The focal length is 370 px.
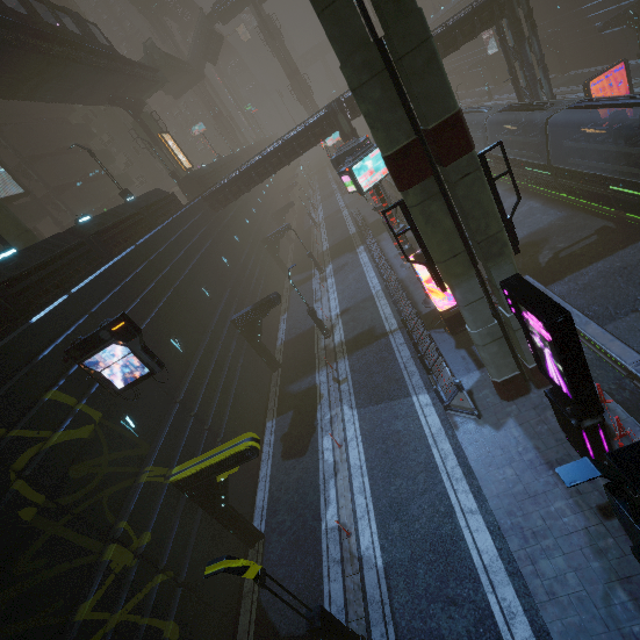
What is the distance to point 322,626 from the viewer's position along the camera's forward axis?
30.7ft

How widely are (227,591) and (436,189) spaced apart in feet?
50.8

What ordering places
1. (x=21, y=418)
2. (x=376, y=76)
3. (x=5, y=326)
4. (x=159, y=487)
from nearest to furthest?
(x=376, y=76), (x=21, y=418), (x=5, y=326), (x=159, y=487)

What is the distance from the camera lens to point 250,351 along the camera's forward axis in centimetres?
2450

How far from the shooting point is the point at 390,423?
54.7 feet

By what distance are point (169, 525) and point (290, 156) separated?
2615cm

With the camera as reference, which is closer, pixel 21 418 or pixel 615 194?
pixel 21 418

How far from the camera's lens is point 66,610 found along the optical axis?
9001 mm

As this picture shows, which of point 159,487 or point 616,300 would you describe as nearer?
point 159,487

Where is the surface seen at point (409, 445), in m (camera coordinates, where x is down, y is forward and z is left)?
(5.09, 15.23, -3.62)

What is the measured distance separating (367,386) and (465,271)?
9.50 metres

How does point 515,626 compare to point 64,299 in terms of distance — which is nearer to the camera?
point 515,626

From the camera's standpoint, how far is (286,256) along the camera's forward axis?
157ft

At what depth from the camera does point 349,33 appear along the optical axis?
8748mm

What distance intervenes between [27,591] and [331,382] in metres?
15.1

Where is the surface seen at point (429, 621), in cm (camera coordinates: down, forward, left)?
(829, 1036, -299)

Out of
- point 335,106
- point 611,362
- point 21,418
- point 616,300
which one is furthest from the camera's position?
point 335,106

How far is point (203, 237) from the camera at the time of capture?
26.8 metres

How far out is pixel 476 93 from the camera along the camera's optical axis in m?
64.2

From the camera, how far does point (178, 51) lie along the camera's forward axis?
65751mm

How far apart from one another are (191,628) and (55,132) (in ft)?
138

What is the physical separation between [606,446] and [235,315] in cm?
1966

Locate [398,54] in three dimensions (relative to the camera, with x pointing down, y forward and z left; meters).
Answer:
(-6.41, 8.94, -1.89)
